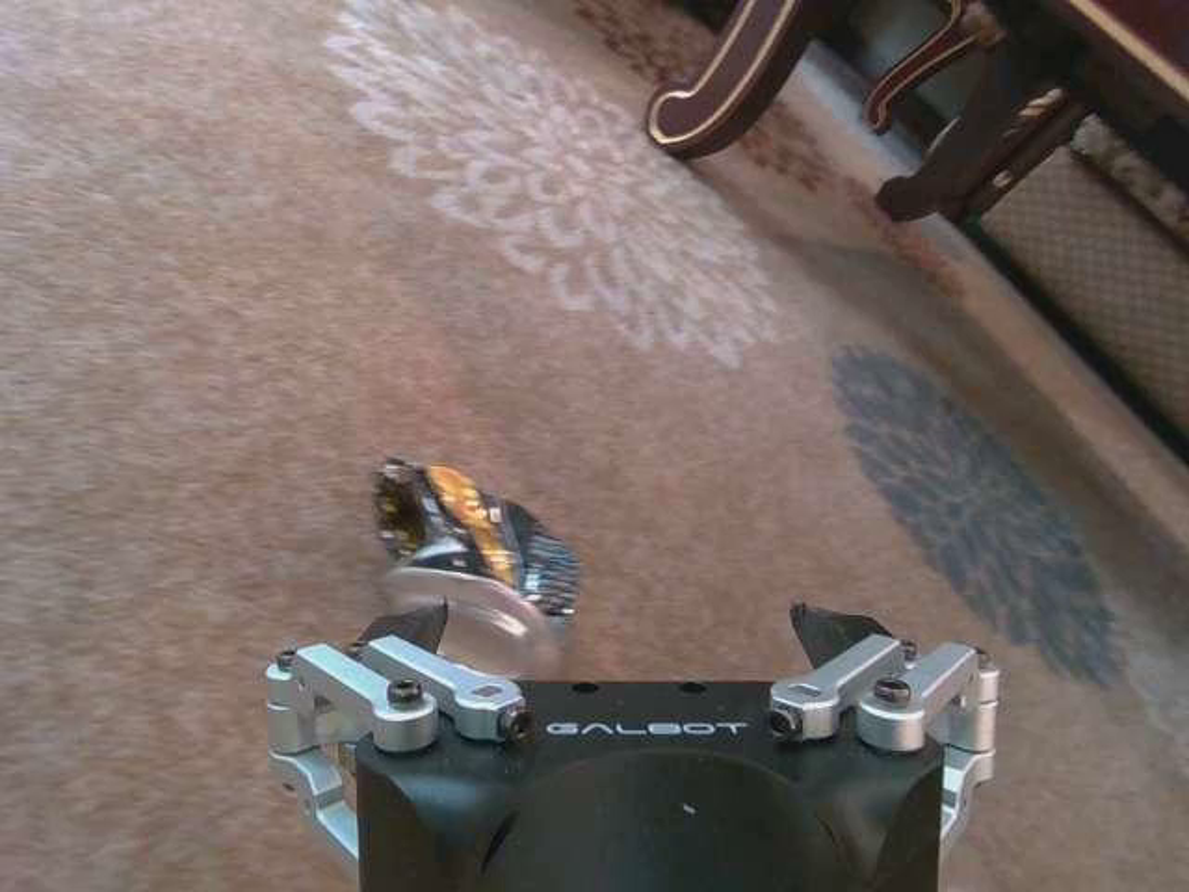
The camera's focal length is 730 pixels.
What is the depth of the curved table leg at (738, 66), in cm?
74.9
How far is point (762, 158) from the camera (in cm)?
102.9
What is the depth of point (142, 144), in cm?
34.5
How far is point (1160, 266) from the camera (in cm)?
144.8
